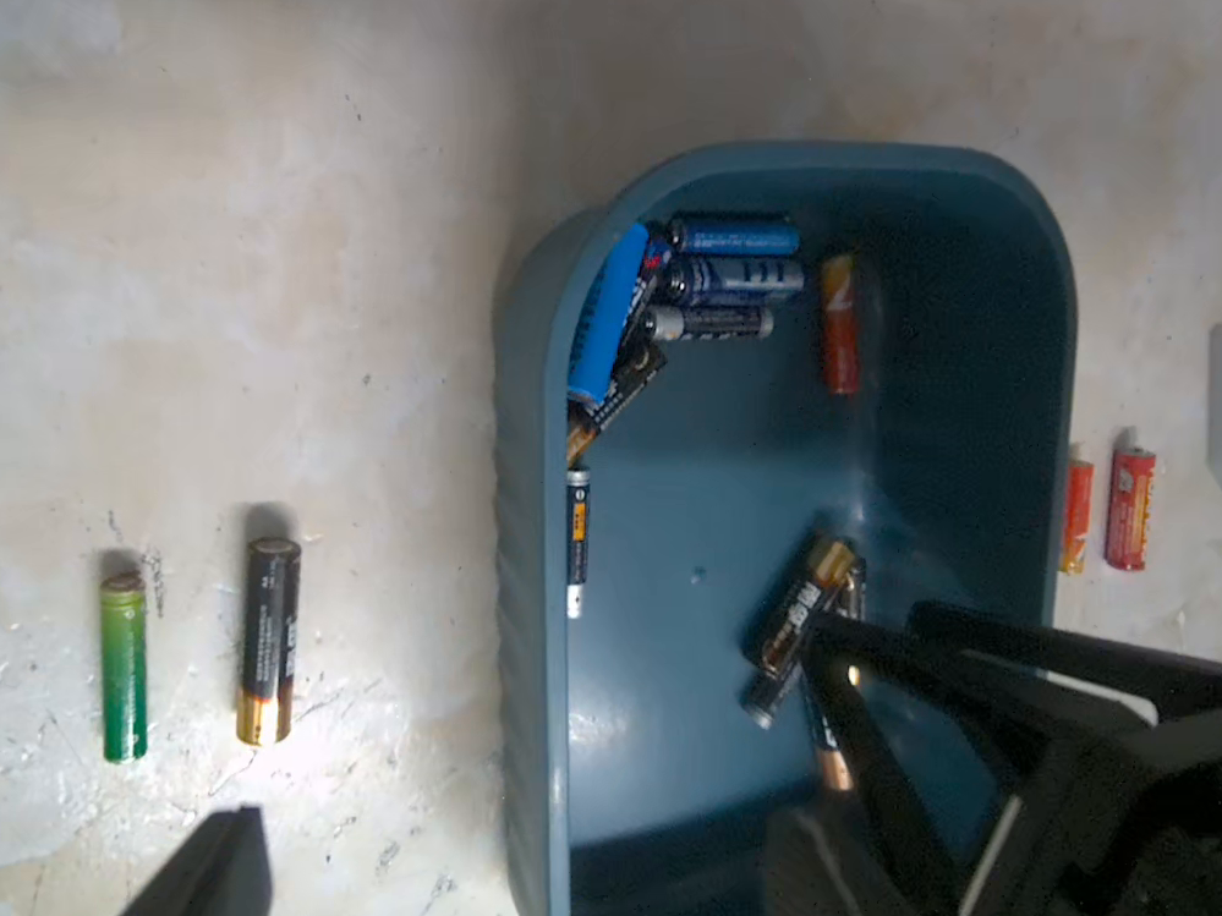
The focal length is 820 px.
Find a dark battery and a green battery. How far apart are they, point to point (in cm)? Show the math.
Dark battery: pixel (270, 561), depth: about 20.8 cm
Green battery: pixel (124, 592), depth: about 19.9 cm
Gap in the image plane: about 3.3 cm
Depth gap = 20.8 - 19.9 = 0.9 cm
Straight-line distance = sqrt(gap in the image plane^2 + depth gap^2) = sqrt(3.3^2 + 0.9^2) = 3.4 cm
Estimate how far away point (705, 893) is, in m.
0.282
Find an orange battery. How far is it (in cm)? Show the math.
Location: (1135, 465)
Edges: (1124, 569), (1135, 447)
Apparent size = sqrt((1135 - 1124)^2 + (569 - 447)^2) = 122 px
Physical size: about 5.0 cm
Depth = focal length * physical size / apparent size = 820 * 5.0 / 122 = 33.6 cm
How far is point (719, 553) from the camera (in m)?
0.271
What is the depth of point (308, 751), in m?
0.231
